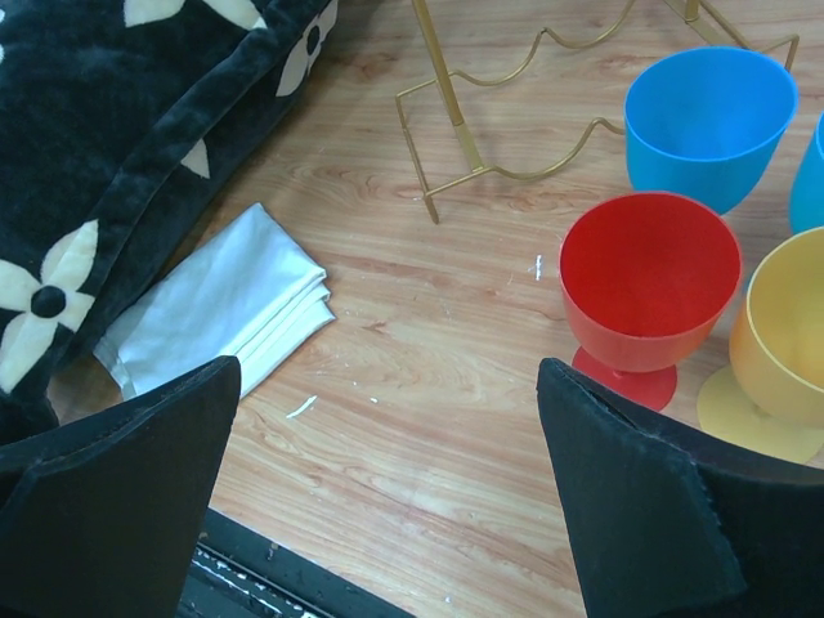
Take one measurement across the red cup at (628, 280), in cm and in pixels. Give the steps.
Actual size ~ 8.1 cm
Edges: (563, 242), (711, 330)
Size in the image = sqrt((711 - 563)**2 + (330 - 242)**2) = 172 px
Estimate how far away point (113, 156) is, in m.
0.479
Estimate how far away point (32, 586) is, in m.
0.070
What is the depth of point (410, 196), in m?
0.534
